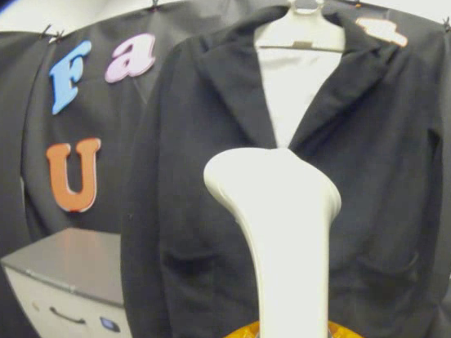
1. Checking: how far is the spot at pixel (369,300) from my camera right now? No need to be exact.
Around 250 mm
2. What's the camera depth reading for the white garment at (291,88)? No need to be exact.
Around 322 mm
3. Say whether the spot at pixel (186,157) sits closer to the lens than the steamer at (281,264) does. Yes or no?
No
4. The spot at pixel (156,131) or the spot at pixel (223,307), farther from camera?
The spot at pixel (156,131)
5. Which is further off, the spot at pixel (448,284) or the jacket at (193,215)?
The spot at pixel (448,284)
